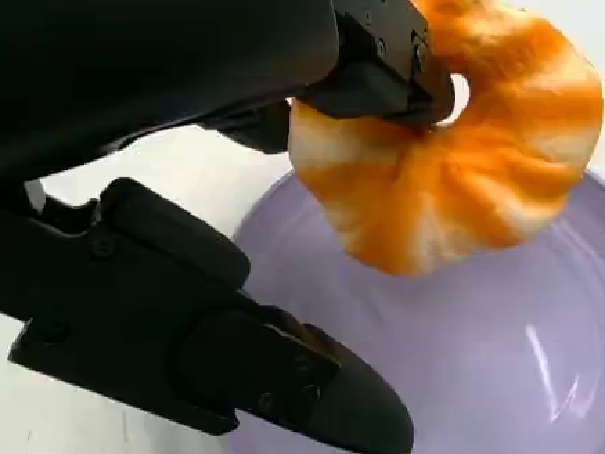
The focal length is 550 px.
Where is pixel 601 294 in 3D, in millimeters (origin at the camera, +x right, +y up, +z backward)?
(133, -30, -233)

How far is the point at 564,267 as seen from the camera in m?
0.24

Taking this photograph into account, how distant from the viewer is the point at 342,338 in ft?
0.82

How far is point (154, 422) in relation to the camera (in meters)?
0.25

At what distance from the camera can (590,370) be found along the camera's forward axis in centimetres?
22.3

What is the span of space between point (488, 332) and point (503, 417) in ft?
0.12

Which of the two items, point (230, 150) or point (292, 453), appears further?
point (230, 150)

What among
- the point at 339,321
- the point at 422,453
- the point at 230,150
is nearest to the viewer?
the point at 422,453

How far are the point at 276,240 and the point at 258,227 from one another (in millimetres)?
12

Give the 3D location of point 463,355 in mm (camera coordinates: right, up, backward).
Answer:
(71, -57, -237)

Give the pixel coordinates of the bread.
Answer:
(450, 147)

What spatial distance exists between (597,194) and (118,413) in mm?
238

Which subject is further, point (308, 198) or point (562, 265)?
point (308, 198)

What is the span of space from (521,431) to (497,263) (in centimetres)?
7.5

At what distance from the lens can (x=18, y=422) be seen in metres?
0.26

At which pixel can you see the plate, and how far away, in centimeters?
(547, 432), 21.5 centimeters

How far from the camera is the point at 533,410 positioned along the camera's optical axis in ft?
0.72

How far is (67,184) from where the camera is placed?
32.7cm

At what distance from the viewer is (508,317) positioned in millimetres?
241
